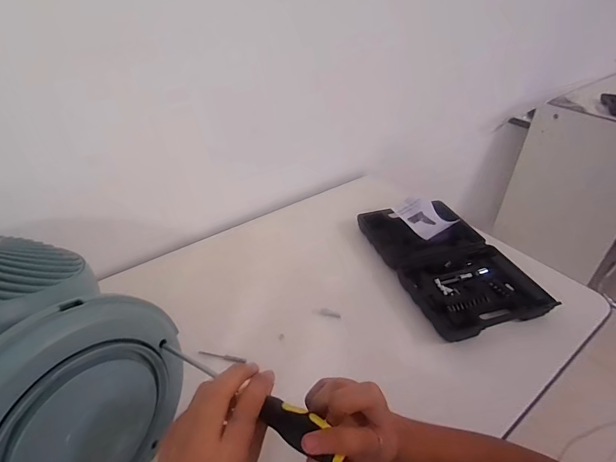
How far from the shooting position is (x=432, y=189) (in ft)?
5.012

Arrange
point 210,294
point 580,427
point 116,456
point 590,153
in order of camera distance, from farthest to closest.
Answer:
point 580,427 > point 590,153 > point 210,294 > point 116,456

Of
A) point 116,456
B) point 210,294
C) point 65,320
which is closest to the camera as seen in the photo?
point 65,320

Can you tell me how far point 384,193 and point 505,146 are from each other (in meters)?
0.638

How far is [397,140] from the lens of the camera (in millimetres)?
1469

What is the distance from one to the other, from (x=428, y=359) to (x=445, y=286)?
147 mm

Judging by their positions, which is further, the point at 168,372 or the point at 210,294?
the point at 210,294

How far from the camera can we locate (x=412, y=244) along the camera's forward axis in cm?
77.6

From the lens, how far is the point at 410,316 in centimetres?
64.4

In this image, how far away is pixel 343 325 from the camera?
2.072 ft

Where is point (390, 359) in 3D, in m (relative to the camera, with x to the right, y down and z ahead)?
(0.125, 0.194, 0.585)

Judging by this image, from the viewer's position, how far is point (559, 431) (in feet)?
4.571

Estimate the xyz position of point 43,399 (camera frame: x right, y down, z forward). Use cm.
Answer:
(-21.9, 14.0, 32.1)

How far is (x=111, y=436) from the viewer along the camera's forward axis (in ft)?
1.257

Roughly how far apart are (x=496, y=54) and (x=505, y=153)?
1.113ft

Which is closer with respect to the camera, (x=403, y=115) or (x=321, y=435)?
(x=321, y=435)

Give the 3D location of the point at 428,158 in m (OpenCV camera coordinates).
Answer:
(0.464, -0.280, 1.487)

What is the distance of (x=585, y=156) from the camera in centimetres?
124.6

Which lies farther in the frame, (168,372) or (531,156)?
(531,156)

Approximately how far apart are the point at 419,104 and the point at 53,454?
1.441 m

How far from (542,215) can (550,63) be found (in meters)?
0.540

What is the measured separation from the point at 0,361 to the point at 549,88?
148.0cm

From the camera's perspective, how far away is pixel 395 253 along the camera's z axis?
780 millimetres
